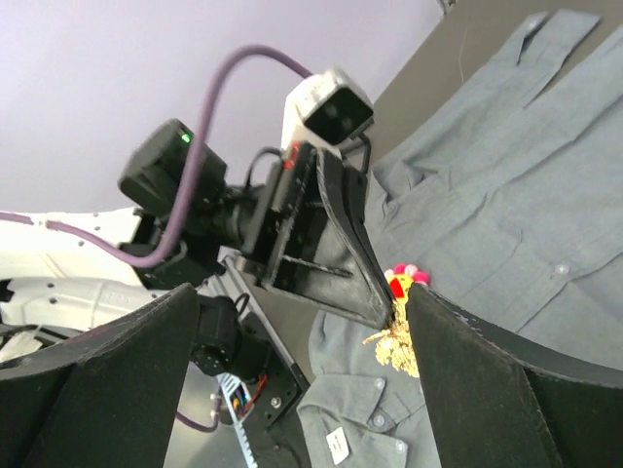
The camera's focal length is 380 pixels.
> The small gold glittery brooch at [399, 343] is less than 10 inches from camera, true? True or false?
True.
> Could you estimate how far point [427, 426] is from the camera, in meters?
0.367 meters, roughly.
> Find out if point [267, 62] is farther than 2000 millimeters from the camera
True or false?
False.
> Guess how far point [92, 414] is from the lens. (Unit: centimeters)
That's 7.5 centimeters.
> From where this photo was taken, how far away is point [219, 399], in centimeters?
That's 59.7 centimeters.
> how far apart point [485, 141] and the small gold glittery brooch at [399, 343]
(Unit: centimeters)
Somewhere around 39.5 centimeters.
